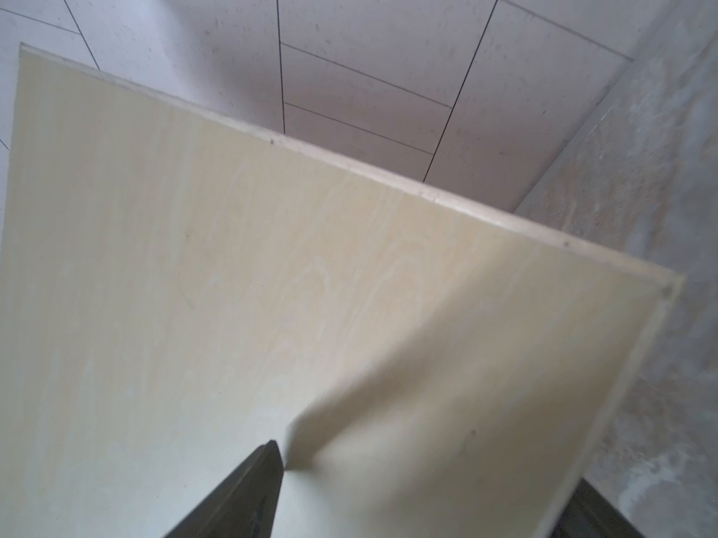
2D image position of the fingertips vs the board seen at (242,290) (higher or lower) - lower
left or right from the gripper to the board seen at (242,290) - left
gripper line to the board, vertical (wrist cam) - 5 cm up
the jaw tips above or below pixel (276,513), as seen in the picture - above
